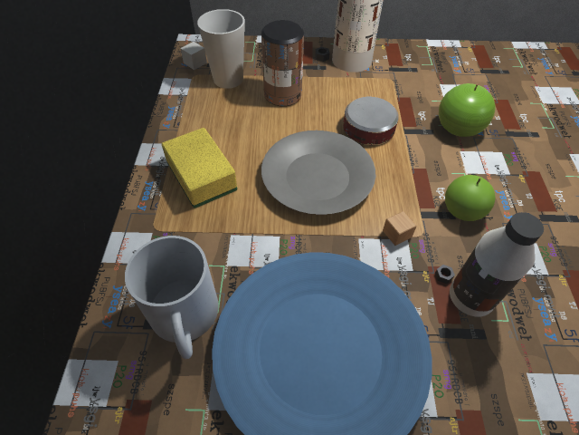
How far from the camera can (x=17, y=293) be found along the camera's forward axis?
1.364m

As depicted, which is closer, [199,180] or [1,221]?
[199,180]

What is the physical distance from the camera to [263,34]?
0.647 m

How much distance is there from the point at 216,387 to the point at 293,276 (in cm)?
15.5

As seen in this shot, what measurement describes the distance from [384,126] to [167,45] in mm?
1905

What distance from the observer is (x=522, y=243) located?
15.82 inches

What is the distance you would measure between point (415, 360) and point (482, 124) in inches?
15.04

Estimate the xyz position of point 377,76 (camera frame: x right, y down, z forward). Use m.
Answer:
(0.163, -0.260, 0.787)

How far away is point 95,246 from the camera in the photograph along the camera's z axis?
4.835 feet

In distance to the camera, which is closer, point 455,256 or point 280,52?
point 455,256

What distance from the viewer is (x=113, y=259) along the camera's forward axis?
548 millimetres

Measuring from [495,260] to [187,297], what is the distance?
307mm

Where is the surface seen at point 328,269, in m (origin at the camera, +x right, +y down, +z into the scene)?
(0.049, 0.064, 0.526)

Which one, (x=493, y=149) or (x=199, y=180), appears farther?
(x=493, y=149)

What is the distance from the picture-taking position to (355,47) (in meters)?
0.755

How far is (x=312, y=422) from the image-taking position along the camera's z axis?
0.428m

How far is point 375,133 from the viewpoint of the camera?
65.2 cm
